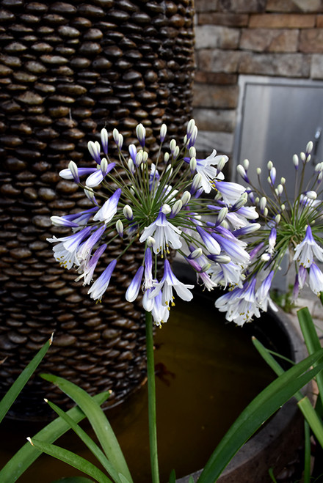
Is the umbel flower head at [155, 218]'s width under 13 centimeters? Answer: No
